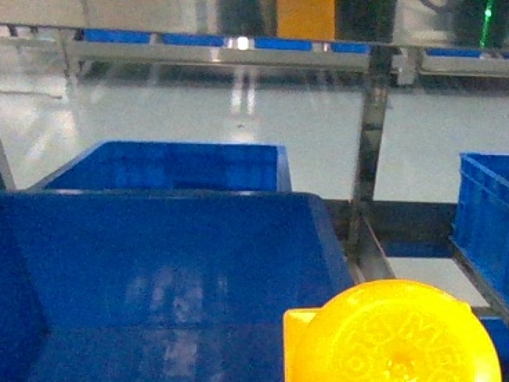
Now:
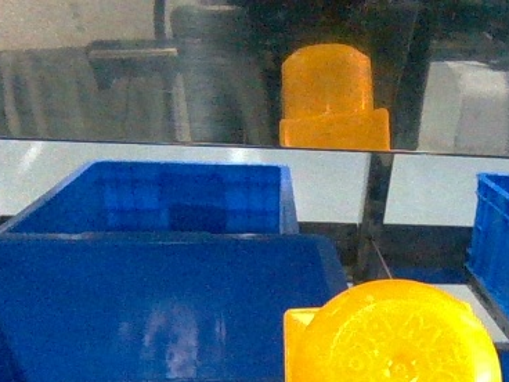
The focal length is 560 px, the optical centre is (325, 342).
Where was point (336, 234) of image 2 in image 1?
[329, 209]
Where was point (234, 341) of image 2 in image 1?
[235, 290]
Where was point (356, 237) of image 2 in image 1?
[348, 212]
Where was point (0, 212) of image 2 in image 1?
[17, 186]
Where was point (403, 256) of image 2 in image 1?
[392, 232]
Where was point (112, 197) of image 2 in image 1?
[121, 173]
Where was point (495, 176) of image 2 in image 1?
[477, 155]
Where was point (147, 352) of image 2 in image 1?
[157, 300]
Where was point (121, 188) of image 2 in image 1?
[129, 166]
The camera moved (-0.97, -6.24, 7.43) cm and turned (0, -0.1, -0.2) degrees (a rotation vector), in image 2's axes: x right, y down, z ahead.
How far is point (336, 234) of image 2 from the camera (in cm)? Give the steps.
Same point in image 1: (329, 209)
Lens distortion: small
Without the rotation = (329, 209) rotated by (0, 0.1, 0.2) degrees = (330, 209)
Parallax in y = 209 - 234 = -25 px
Pixels from centre = 209 - 342 = -133 px
Depth = (focal length * move down - pixels from centre * move ahead) / parallax = (560 * (-6.24) - (-133) * 7.43) / (-25) = (-3494.4 - (-988.19)) / (-25) = -2506.21 / (-25) = 100.2 cm
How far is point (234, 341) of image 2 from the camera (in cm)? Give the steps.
Same point in image 1: (235, 290)
Lens distortion: small
Without the rotation = (235, 290) rotated by (0, 0.1, 0.2) degrees = (236, 290)
Parallax in y = 290 - 341 = -51 px
Pixels from centre = 290 - 342 = -52 px
Depth = (focal length * move down - pixels from centre * move ahead) / parallax = (560 * (-6.24) - (-52) * 7.43) / (-51) = (-3494.4 - (-386.36)) / (-51) = -3108.04 / (-51) = 60.9 cm
